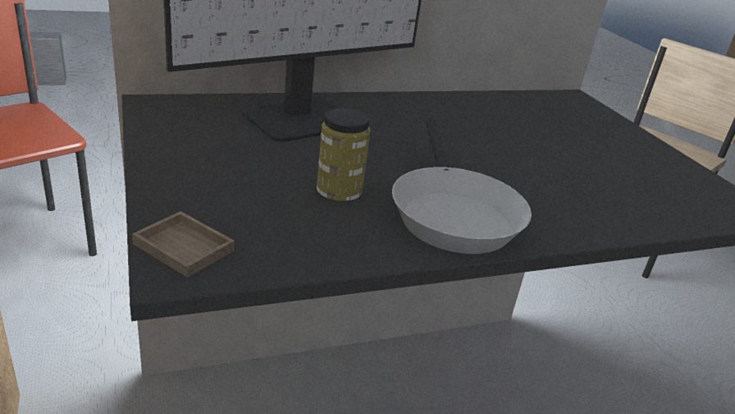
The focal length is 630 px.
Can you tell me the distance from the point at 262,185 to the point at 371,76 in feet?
1.923

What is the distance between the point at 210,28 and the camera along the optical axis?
1.170m

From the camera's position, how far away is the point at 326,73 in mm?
1557

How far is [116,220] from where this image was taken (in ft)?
8.323

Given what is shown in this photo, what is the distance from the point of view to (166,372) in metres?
1.886

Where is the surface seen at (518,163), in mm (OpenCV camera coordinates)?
(320, -92, 1340)

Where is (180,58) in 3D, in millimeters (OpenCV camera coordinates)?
(-345, -274, 1164)

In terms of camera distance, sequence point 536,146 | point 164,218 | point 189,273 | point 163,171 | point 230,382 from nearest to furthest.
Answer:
point 189,273, point 164,218, point 163,171, point 536,146, point 230,382

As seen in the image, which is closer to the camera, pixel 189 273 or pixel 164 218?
pixel 189 273

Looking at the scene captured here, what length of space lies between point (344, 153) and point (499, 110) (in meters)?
0.677

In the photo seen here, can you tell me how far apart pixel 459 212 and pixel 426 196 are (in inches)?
2.85

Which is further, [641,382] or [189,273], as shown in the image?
[641,382]

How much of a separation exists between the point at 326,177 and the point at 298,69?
1.160 feet

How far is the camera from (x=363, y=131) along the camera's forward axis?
106.2cm

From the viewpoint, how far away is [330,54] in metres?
1.359

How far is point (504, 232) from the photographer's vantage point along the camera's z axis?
1.083m

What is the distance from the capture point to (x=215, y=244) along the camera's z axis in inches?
37.65
